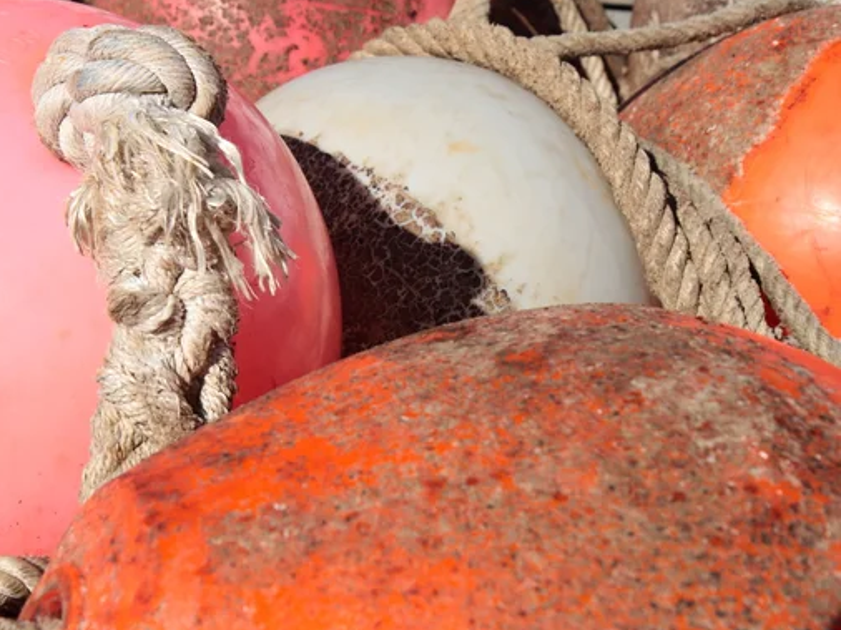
Which sits further from the lens, the rope seen at [155, 228] or the white plastic float seen at [454, 183]? Ranking the white plastic float seen at [454, 183] and the rope seen at [155, 228] by depth, the farther comes out as the white plastic float.
